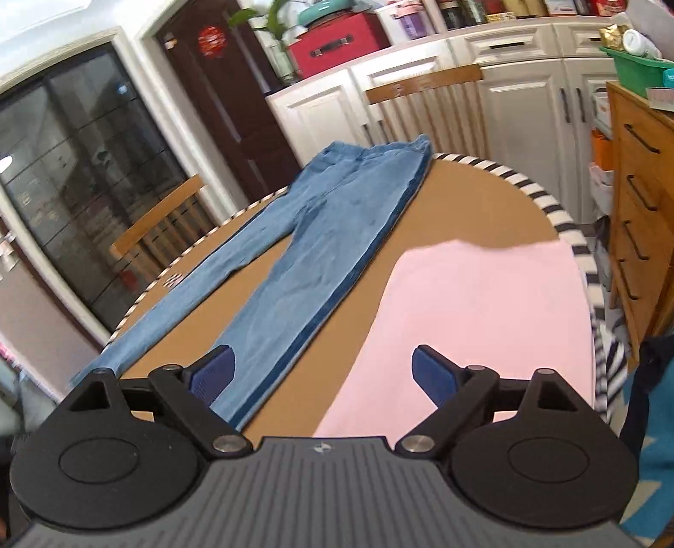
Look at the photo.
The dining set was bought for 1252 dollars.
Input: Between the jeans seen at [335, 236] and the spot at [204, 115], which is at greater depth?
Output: The spot at [204, 115]
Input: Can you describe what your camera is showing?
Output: Your gripper is over a round table with a striped edge, where a pair of blue jeans and a piece of pink fabric are laid out, with wooden chairs and white cabinets behind.
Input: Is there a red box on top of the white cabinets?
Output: Yes, there is.
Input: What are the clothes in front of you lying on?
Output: A round table with a brown top
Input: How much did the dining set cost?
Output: The dining set cost 1252 dollars.
